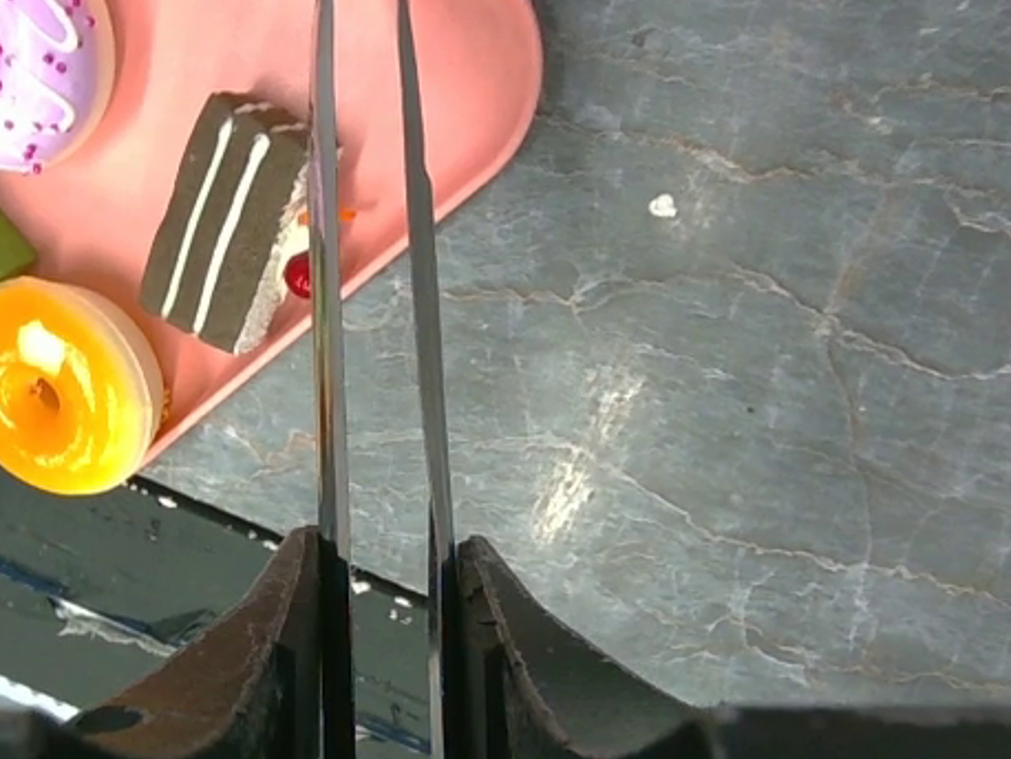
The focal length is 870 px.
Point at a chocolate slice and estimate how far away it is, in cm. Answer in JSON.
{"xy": [228, 230], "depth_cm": 23.5}
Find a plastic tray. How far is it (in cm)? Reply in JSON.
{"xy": [195, 31], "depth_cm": 23.9}
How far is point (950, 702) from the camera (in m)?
0.282
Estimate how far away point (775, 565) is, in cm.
27.4
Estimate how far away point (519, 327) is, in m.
0.259
